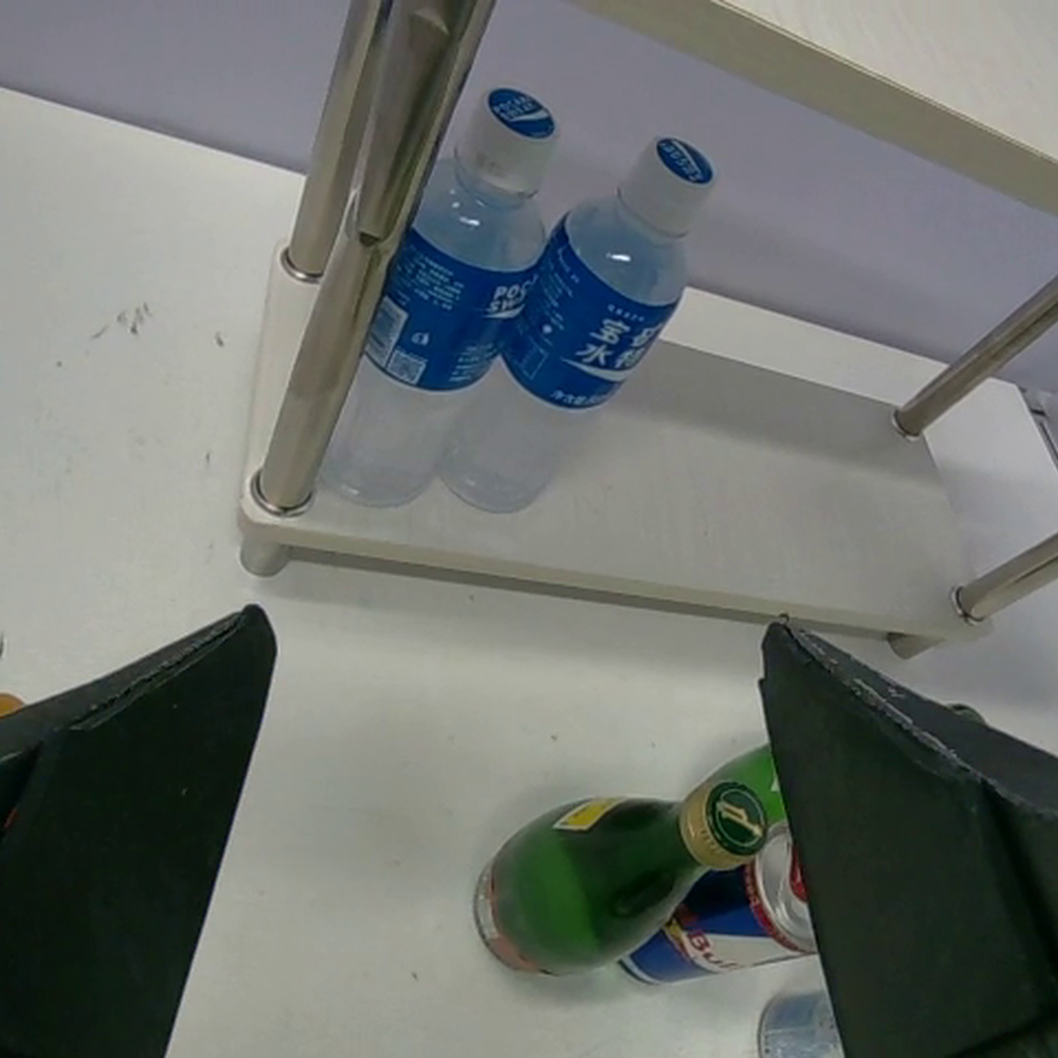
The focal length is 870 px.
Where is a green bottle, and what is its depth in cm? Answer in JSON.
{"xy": [591, 876], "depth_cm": 33.4}
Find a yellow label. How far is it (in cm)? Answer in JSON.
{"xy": [587, 814], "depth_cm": 35.6}
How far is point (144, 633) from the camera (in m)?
0.42
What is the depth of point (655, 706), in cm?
52.6
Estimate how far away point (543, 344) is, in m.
0.37
